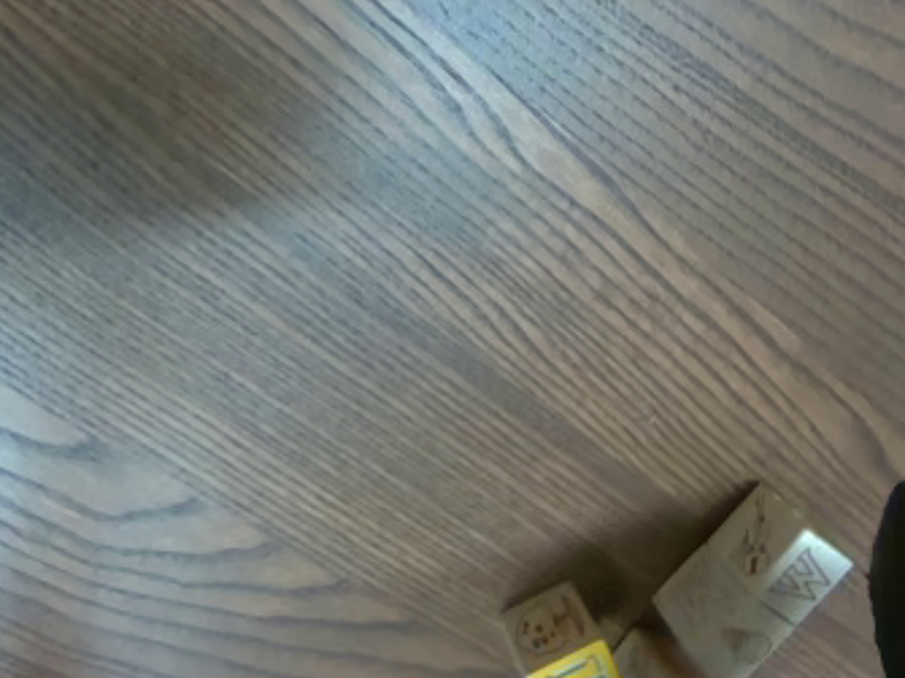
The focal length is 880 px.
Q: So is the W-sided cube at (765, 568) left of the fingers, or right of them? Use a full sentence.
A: To grasp the W-sided cube at (765, 568), the jaws have to slide right.
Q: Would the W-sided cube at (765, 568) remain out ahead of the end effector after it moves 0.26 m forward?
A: no
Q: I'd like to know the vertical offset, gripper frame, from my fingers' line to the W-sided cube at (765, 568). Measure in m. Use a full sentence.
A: In the tool frame, the up-or-down offset from the tool line to the W-sided cube at (765, 568) is 0.169 m down.
